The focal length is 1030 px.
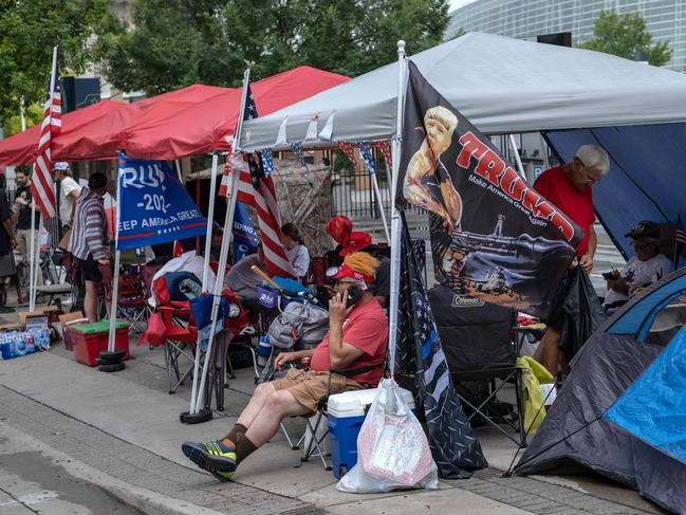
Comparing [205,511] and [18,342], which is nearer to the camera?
[205,511]

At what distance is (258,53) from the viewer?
24000mm

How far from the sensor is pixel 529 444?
648cm

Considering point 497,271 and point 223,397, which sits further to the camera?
point 223,397

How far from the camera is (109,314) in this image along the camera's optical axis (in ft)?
41.0

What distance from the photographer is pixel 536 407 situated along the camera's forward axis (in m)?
6.98

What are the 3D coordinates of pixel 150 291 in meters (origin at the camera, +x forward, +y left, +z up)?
(11.02, 2.06, -0.36)

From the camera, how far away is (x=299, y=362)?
770cm

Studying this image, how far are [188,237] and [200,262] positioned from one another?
28 cm

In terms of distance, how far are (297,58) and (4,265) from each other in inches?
388

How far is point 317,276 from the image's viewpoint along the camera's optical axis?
1123 cm

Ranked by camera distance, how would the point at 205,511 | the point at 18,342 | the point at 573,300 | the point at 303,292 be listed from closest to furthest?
the point at 205,511 → the point at 573,300 → the point at 303,292 → the point at 18,342

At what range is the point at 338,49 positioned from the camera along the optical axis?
78.2 ft

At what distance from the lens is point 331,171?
14328 millimetres

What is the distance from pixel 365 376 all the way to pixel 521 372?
1053 millimetres

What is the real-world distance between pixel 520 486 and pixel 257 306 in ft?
12.6

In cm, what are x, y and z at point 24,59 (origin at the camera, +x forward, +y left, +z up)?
(2034, 629, 391)

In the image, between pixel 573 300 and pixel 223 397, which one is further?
pixel 223 397

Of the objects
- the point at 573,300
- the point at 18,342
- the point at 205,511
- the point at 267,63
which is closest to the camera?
the point at 205,511

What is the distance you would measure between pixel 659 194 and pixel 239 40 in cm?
1594

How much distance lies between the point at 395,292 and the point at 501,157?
107 centimetres

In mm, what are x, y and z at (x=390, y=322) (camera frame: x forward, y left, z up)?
(6379, -295, -400)

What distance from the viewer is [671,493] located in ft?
18.0
